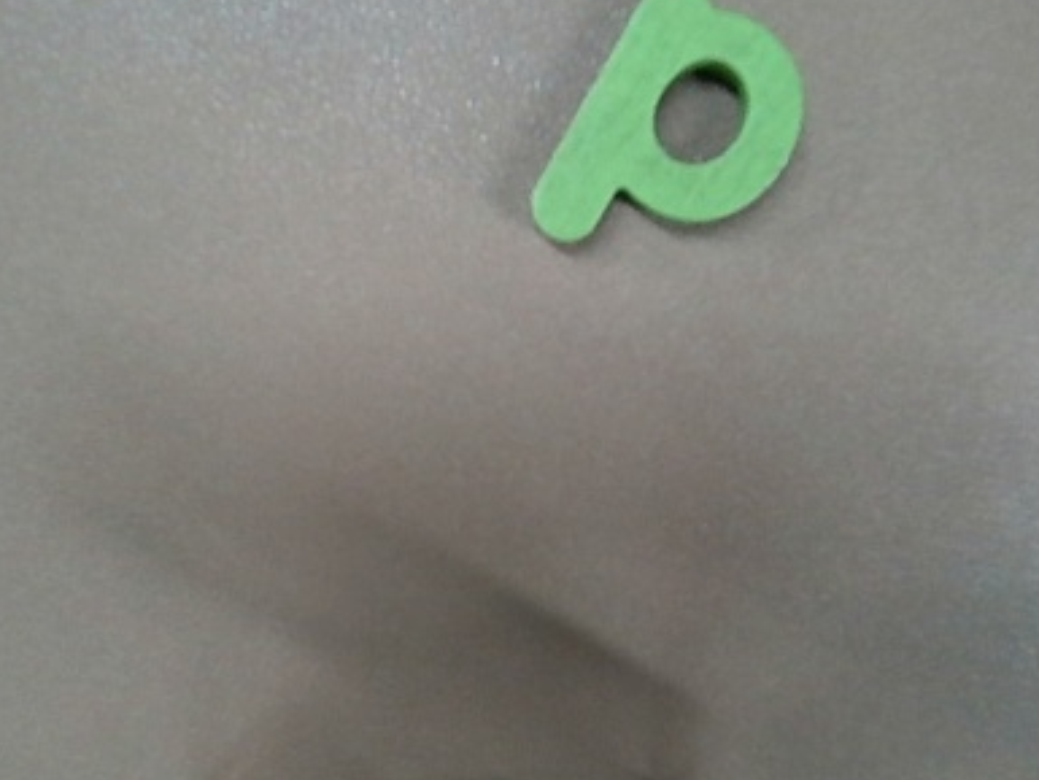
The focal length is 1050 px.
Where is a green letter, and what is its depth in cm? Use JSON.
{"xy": [608, 157], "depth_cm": 12.5}
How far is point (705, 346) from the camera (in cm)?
13.6
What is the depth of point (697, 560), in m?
0.142
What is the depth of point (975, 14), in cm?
12.5
